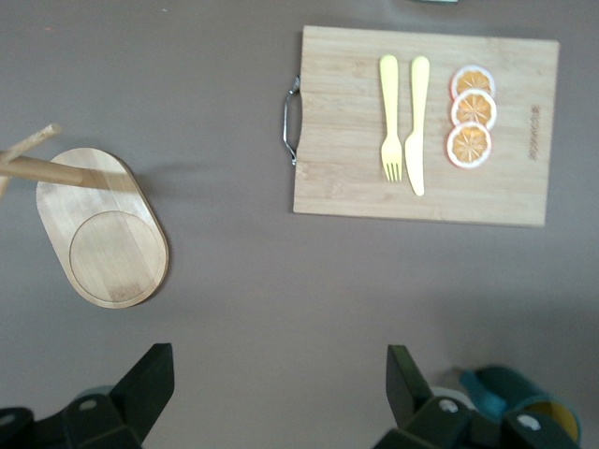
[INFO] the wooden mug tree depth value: 47.2 cm.
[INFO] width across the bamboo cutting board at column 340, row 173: 32.1 cm.
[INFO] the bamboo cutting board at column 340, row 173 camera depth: 46.4 cm.
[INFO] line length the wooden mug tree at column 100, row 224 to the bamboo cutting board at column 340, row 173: 31.9 cm.
